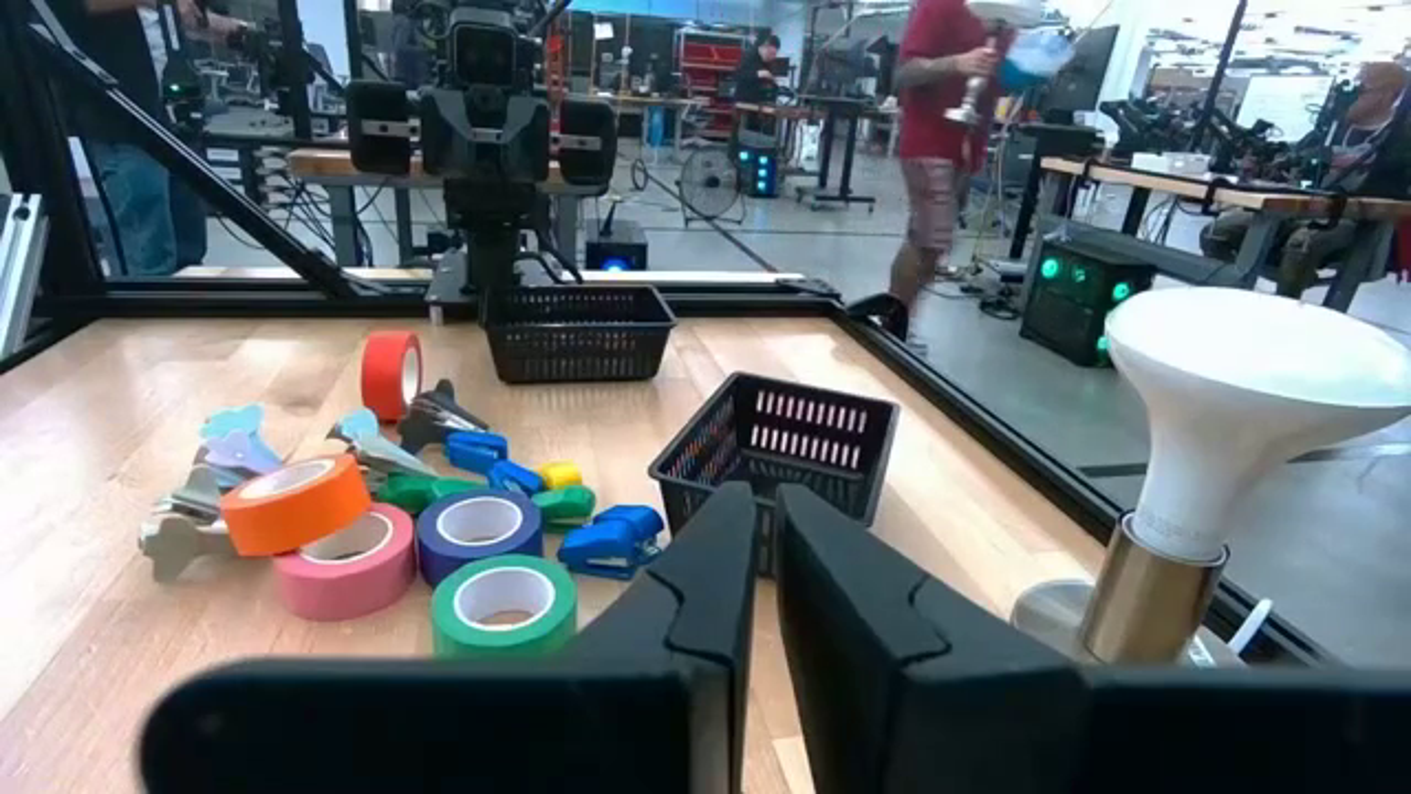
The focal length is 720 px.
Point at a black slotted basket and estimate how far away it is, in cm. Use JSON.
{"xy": [569, 331], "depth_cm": 56.1}
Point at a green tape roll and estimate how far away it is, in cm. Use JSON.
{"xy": [516, 583], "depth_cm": 32.2}
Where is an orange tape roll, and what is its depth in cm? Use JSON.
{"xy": [305, 499], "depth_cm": 32.4}
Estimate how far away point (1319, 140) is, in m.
2.715
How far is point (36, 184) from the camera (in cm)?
59.0
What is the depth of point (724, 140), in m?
4.307
